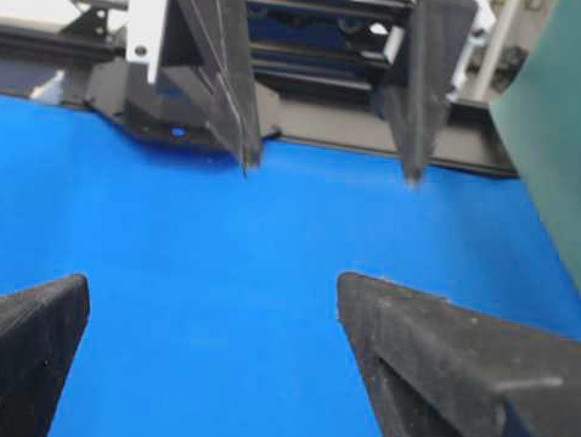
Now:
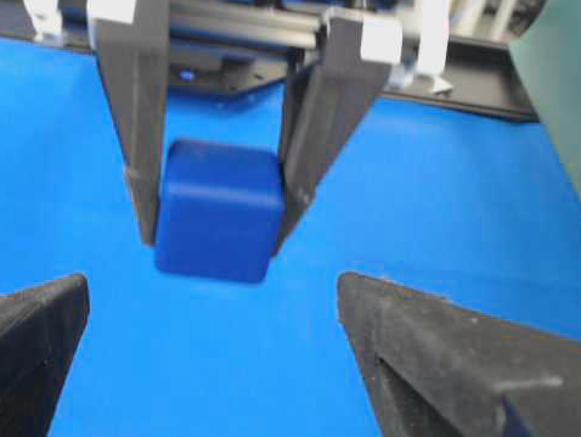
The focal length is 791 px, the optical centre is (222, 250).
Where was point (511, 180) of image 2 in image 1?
[492, 234]
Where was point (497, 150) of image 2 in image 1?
[479, 205]
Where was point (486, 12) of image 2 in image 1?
[469, 70]
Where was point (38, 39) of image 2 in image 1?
[35, 96]
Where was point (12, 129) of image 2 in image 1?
[8, 183]
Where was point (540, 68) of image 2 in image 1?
[519, 126]
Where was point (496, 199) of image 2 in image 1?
[478, 252]
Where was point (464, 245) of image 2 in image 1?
[448, 297]
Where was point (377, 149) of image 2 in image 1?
[362, 203]
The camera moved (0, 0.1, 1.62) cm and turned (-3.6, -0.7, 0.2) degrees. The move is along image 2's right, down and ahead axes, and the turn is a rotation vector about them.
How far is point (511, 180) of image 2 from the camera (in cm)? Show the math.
Match in image 1: (492, 234)
Lens distortion: small
With the camera's turn undone = (492, 234) rotated by (3.6, 0.7, -0.2) degrees = (504, 183)
Parallax in x = 504 - 511 = -7 px, too small to triangulate
Estimated depth ~ 70.3 cm
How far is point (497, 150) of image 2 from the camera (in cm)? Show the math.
Match in image 1: (479, 205)
Lens distortion: small
With the camera's turn undone = (479, 205) rotated by (3.6, 0.7, -0.2) degrees = (491, 154)
Parallax in x = 491 - 497 = -6 px, too small to triangulate
Estimated depth ~ 73.7 cm
